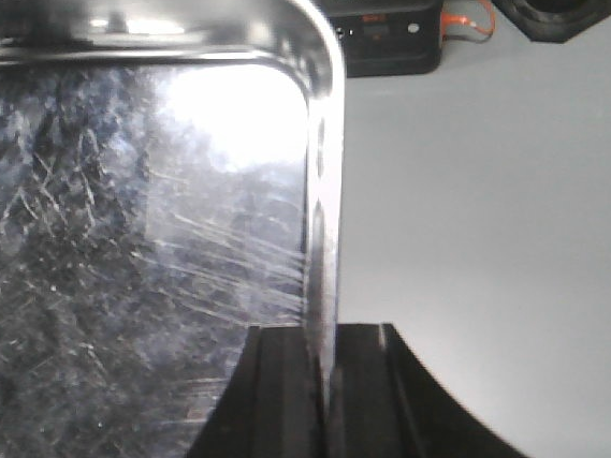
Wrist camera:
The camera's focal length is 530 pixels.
Q: Give the pixel coordinates of a silver tray.
A: [130, 215]
Q: How far from the camera would you say the spot at pixel [333, 223] is in centimetres?
A: 14.0
